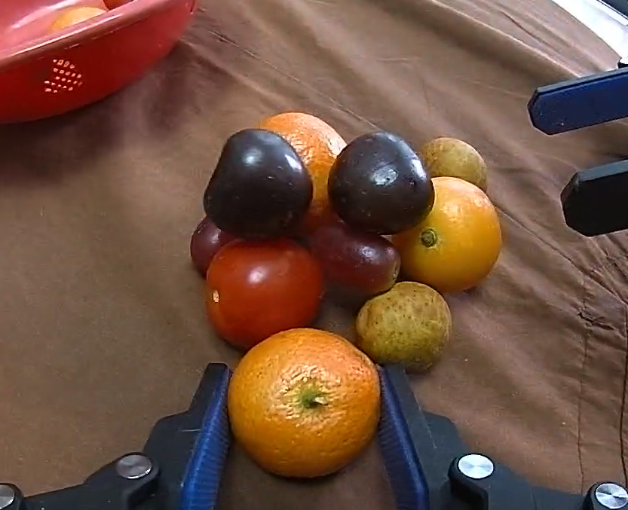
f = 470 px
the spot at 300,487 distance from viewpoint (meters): 0.11
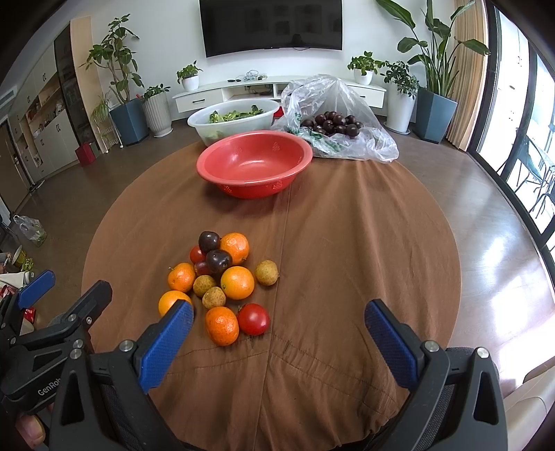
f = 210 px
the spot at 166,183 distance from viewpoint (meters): 0.39
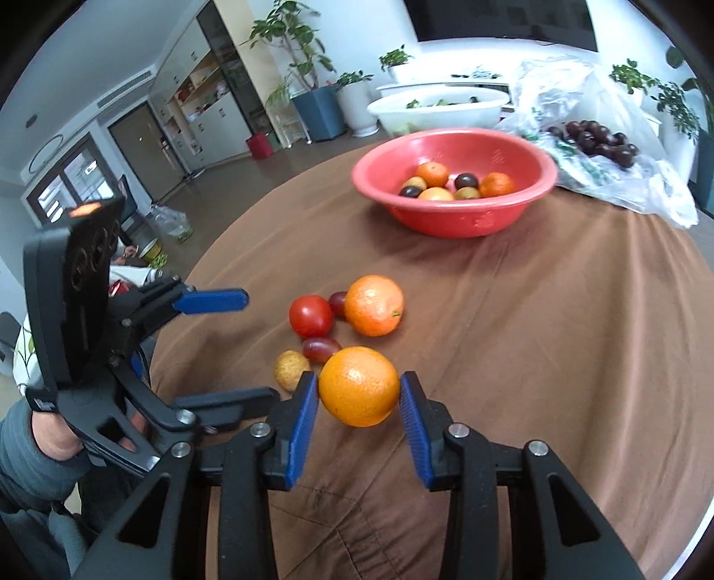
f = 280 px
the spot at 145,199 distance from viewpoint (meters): 3.40
